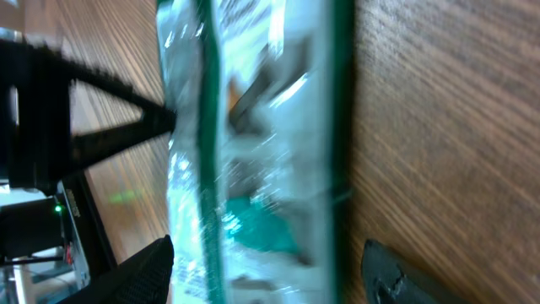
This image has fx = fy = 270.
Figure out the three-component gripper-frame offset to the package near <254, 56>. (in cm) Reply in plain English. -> I'd say 1 centimetre to the left, 6 centimetres up and 5 centimetres forward.
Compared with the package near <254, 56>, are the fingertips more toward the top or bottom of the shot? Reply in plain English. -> The fingertips are closer to the bottom edge than the package near <254, 56>.
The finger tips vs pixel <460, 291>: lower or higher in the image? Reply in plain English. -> The finger tips are higher in the image.
